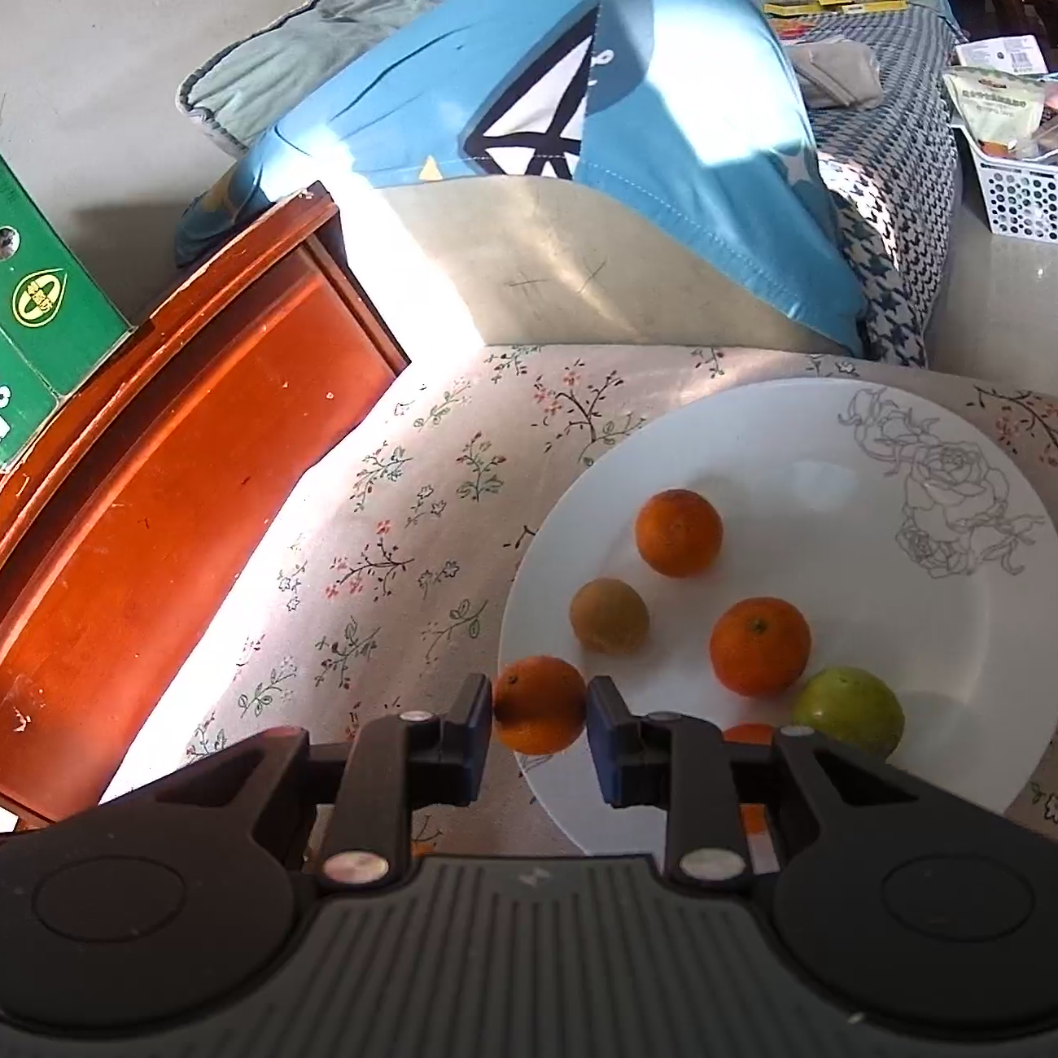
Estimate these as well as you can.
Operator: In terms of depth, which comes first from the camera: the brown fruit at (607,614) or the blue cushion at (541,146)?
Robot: Looking at the brown fruit at (607,614) and the blue cushion at (541,146), the camera sits closer to the brown fruit.
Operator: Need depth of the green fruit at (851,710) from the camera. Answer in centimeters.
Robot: The z-distance from the camera to the green fruit at (851,710) is 14.0 cm.
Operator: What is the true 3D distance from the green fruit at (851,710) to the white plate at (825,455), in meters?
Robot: Measured in 3D, the distance from the green fruit at (851,710) to the white plate at (825,455) is 0.114 m.
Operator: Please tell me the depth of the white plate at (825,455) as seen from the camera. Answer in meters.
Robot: Looking through the camera, the white plate at (825,455) is about 0.217 m away.
